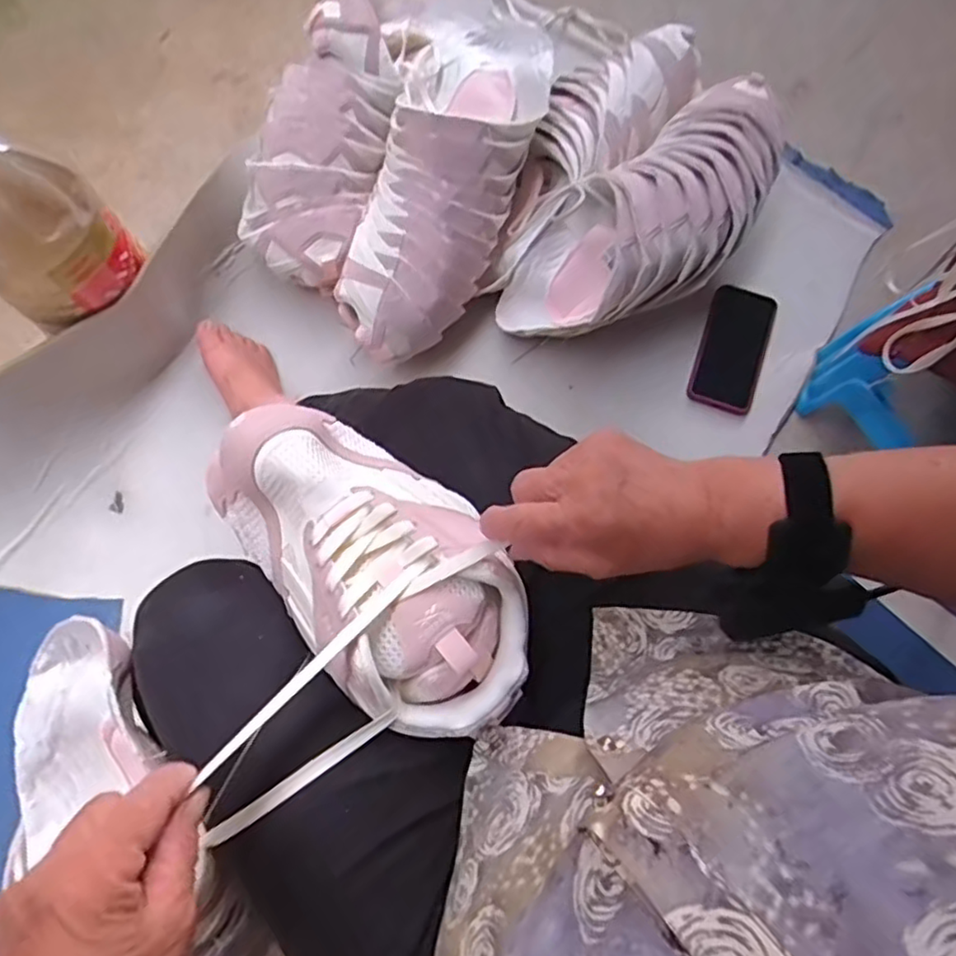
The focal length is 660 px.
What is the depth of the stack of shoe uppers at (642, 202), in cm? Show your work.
Endpoints: (497, 327), (781, 132)
Physical size ≈ 40.6 cm
Size in pixels = √((781 - 497)² + (327 - 132)²) = 345 px
Depth = focal length · physical size / size in pixels = 660 · 40.6 / 345 = 77.7 cm
